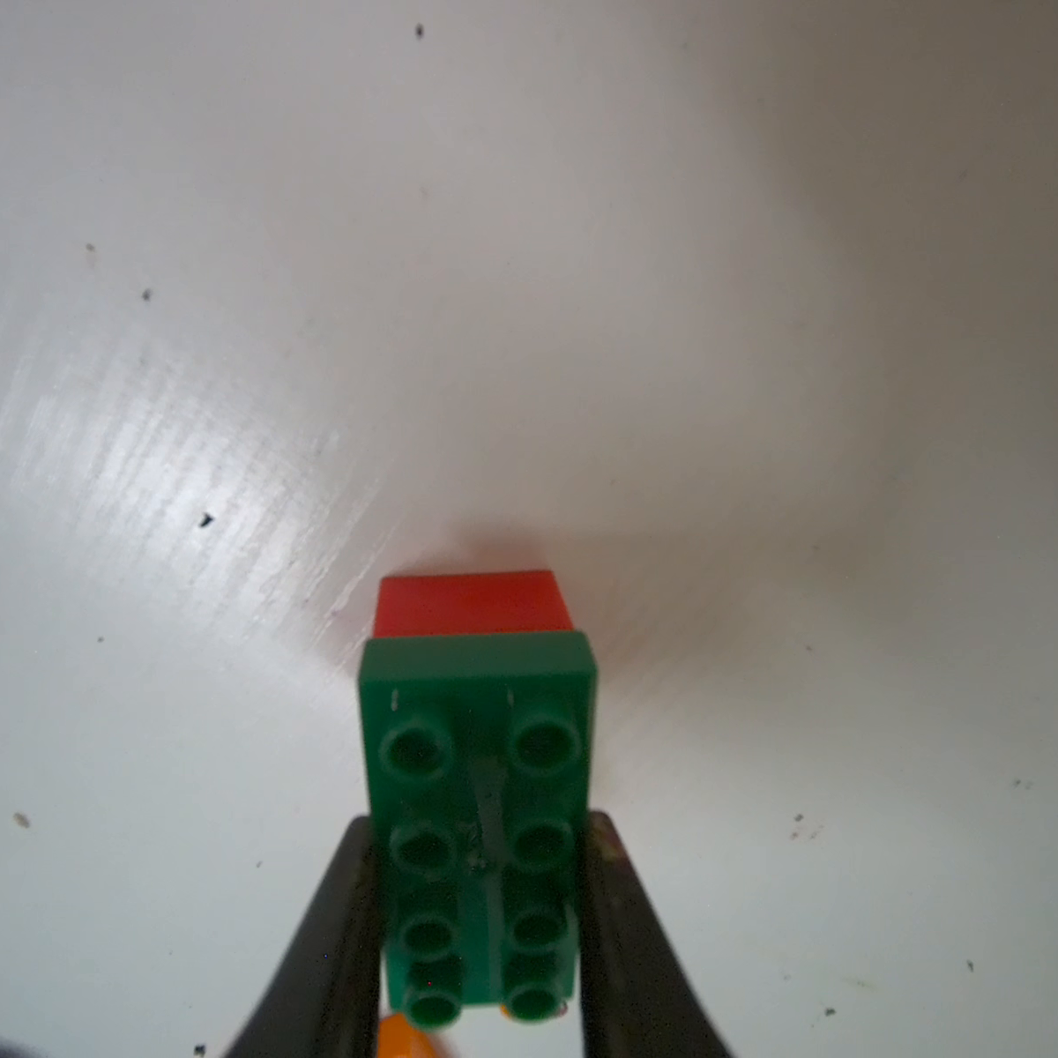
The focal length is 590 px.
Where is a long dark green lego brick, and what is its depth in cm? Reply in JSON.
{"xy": [475, 707], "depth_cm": 8.3}
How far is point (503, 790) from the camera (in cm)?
8.6
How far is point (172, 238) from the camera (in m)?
0.087
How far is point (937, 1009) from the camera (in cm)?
17.8
